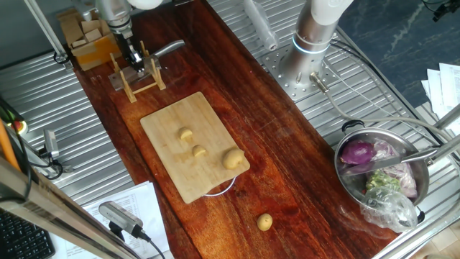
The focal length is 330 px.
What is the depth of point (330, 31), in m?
1.01
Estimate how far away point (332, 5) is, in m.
0.90
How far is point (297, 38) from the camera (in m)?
1.07
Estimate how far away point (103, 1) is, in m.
0.87
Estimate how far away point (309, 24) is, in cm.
98.7
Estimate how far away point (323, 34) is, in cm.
100.7
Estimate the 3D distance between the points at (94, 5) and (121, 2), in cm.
7.1
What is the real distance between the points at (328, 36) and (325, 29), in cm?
3.9
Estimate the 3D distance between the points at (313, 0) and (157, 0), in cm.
41.9
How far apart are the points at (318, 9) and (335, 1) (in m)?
0.05
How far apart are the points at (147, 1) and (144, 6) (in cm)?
1.6
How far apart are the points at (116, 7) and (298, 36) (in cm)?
55.2
